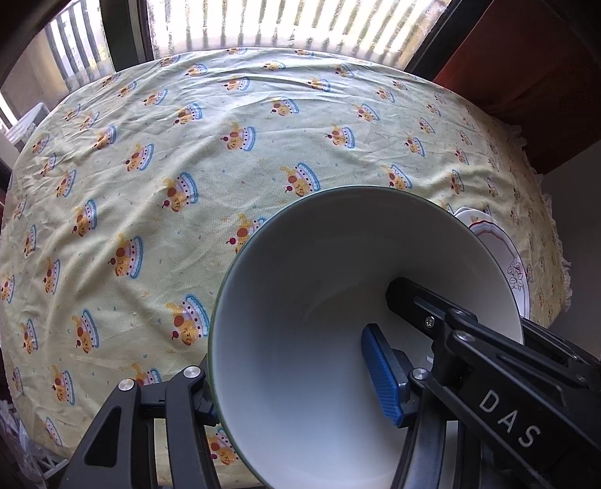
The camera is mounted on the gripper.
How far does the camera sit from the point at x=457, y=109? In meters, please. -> 0.381 meters
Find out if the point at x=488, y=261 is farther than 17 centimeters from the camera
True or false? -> false
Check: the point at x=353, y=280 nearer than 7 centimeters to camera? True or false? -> false
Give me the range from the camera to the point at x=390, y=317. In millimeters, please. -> 119 millimeters
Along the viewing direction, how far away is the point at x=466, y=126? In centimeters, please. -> 36.2 centimeters
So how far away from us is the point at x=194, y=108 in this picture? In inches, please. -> 9.1 inches
